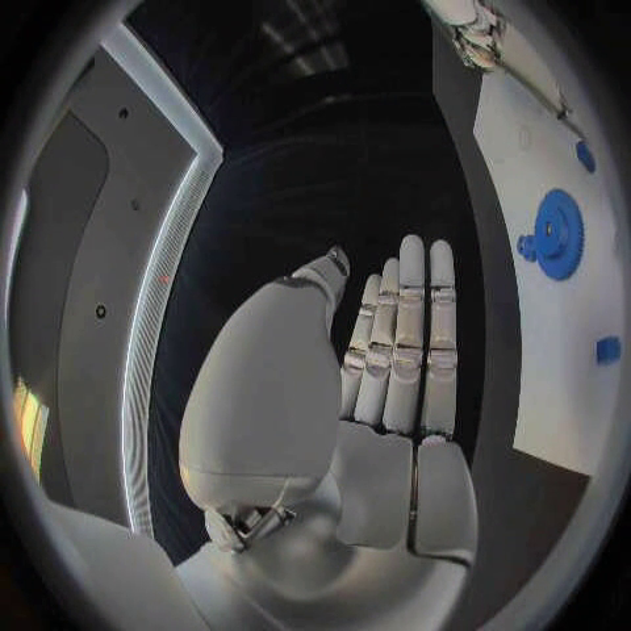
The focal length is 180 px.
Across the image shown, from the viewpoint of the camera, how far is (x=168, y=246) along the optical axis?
33.37 inches

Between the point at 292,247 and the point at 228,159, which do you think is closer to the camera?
the point at 292,247

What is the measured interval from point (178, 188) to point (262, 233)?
2.797 feet

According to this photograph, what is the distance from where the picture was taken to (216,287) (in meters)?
0.686

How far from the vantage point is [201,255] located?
0.802 meters

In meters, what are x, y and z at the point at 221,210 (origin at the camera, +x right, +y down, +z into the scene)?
(-0.549, -0.469, 0.850)

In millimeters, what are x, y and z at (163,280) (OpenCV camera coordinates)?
(-943, -167, 828)

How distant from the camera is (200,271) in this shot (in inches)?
30.24

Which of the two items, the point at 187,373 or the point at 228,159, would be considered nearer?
the point at 187,373

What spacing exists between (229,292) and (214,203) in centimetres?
60.8

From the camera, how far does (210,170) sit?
104.2 centimetres

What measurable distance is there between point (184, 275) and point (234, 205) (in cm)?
42.1

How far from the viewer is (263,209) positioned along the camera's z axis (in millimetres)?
713

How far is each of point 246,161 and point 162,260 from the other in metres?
0.732

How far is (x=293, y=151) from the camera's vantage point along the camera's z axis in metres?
0.770

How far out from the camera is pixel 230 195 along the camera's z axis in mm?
865

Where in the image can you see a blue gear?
(556,233)
